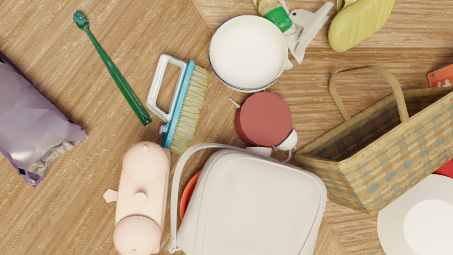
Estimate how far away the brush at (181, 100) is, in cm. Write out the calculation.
Edges: (191, 59), (167, 148)
True size across the view ≈ 13.2 cm
Apparent size = √((191 - 167)² + (148 - 59)²) = 92 px
Focal length ≈ 420 px
Depth = focal length · true size / apparent size = 420 · 13.2 / 92 = 60.3 cm
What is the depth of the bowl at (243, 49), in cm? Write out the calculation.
Edges: (208, 54), (288, 54)
True size across the view ≈ 12.2 cm
Apparent size = 288 - 208 = 80 px
Depth = focal length · true size / apparent size = 420 · 12.2 / 80 = 64.0 cm
